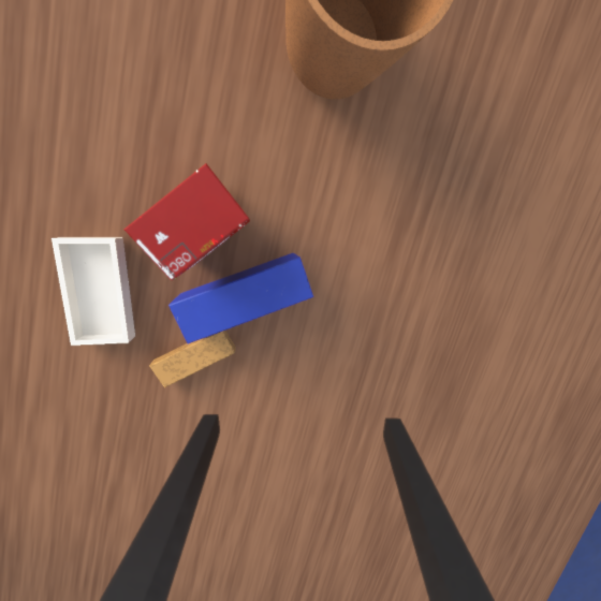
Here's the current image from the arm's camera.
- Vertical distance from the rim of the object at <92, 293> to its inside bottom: 1.0 centimetres
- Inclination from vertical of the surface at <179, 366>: 90 deg
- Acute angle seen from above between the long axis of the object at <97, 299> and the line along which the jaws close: 90 deg
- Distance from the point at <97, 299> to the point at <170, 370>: 7.3 centimetres
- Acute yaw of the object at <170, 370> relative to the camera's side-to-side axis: 25 deg
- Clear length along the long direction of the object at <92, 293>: 6.8 centimetres
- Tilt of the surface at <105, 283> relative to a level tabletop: 0 deg
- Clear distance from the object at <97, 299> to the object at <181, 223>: 3.1 centimetres
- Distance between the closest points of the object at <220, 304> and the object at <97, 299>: 3.6 centimetres
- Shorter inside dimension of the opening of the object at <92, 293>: 3.1 centimetres
